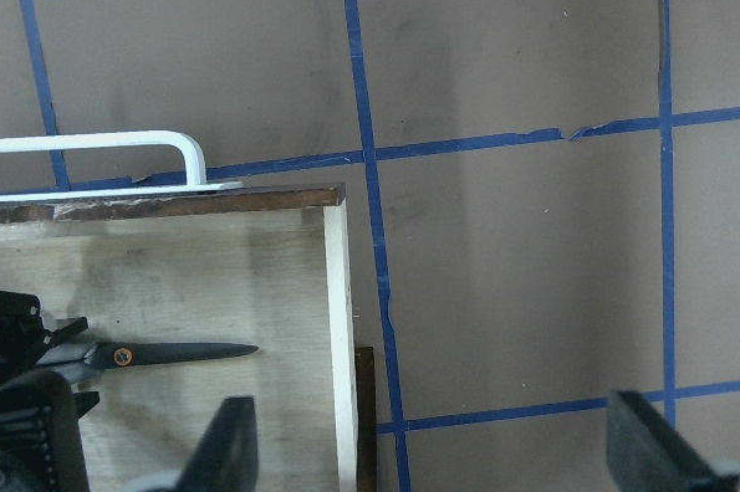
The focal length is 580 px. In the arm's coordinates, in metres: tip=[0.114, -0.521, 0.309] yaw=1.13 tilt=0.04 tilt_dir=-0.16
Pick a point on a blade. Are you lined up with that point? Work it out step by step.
Blade: pixel (110, 355)
Spot straight below the gripper: (396, 217)
Gap right in the image ≈ -0.177 m
Gap up in the image ≈ -0.058 m
Image right, in the arm's axes = (cos(yaw), sin(yaw)) = (cos(1.13), sin(1.13)) = (0.427, 0.904)
Image up, in the arm's axes = (-sin(yaw), cos(yaw)) = (-0.904, 0.427)
Move = gap right · image right + gap up · image up = -0.177 · (0.427, 0.904) + (-0.058) · (-0.904, 0.427) = (-0.023, -0.185) m
Target = tip + move = (0.114, -0.521) + (-0.023, -0.185) = (0.091, -0.706) m
Length of the move = √((-0.023)² + (-0.185)²) = 0.186 m
Lined up (within 0.02 m)? 0.186 ≥ 0.02, so no
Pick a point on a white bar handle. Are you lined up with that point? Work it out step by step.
White bar handle: pixel (184, 143)
Spot straight below the gripper: (396, 217)
Gap right in the image ≈ -0.117 m
Gap up in the image ≈ 0.069 m
Image right, in the arm's axes = (cos(yaw), sin(yaw)) = (cos(1.13), sin(1.13)) = (0.427, 0.904)
Image up, in the arm's axes = (-sin(yaw), cos(yaw)) = (-0.904, 0.427)
Move = gap right · image right + gap up · image up = -0.117 · (0.427, 0.904) + 0.069 · (-0.904, 0.427) = (-0.112, -0.076) m
Target = tip + move = (0.114, -0.521) + (-0.112, -0.076) = (0.002, -0.597) m
Length of the move = √((-0.112)² + (-0.076)²) = 0.135 m
Lined up (within 0.02 m)? 0.135 ≥ 0.02, so no
